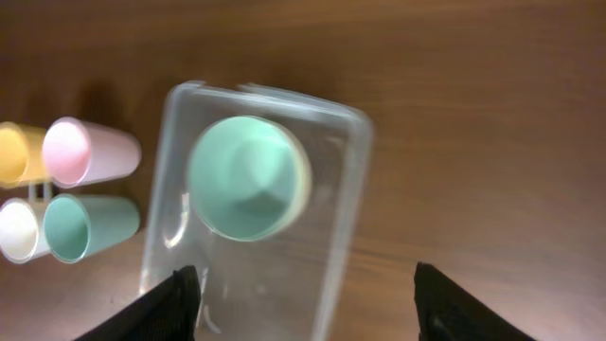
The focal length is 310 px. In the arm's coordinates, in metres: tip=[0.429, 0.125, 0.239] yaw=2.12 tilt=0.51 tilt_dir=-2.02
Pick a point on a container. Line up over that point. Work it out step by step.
Container: at (270, 278)
Going straight down, the gripper lands at: (368, 201)
Gap right in the picture: about -0.115 m
Gap up in the picture: about -0.098 m
Picture right, in the arm's axes = (cos(yaw), sin(yaw)) = (cos(2.12), sin(2.12)) = (-0.522, 0.853)
Picture up, in the arm's axes = (-sin(yaw), cos(yaw)) = (-0.853, -0.522)
Move = gap right * picture right + gap up * picture up = -0.115 * (-0.522, 0.853) + (-0.098) * (-0.853, -0.522) = (0.144, -0.047) m
New position = tip + move = (0.429, 0.125) + (0.144, -0.047) = (0.573, 0.078) m
Distance to move = sqrt(0.144^2 + (-0.047)^2) = 0.151 m
Lined up before moving (within 0.02 m)? 0.151 >= 0.02, so no
